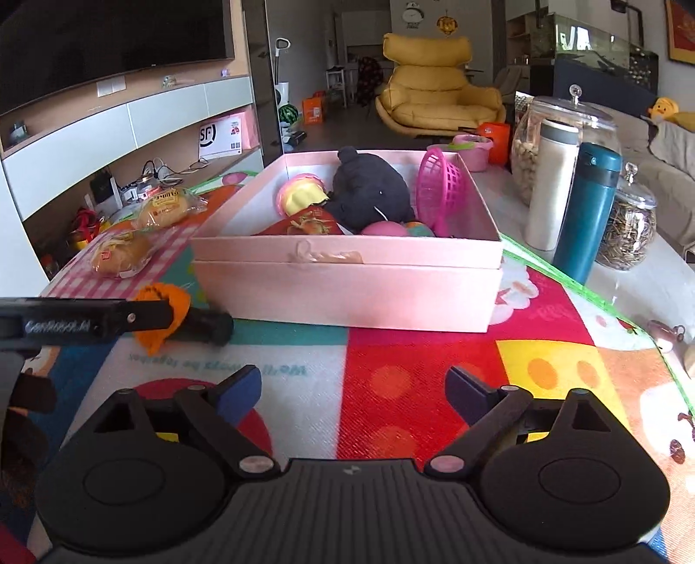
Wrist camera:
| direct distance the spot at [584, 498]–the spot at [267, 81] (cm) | 262.5 |
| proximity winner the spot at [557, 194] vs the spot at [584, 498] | spot at [584, 498] |
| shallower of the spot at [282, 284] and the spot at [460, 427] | spot at [460, 427] |
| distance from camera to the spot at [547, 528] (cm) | 3.3 |
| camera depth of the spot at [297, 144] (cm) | 277.2 |
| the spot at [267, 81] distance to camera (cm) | 199.2 |
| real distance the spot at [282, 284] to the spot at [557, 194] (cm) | 47.3 |
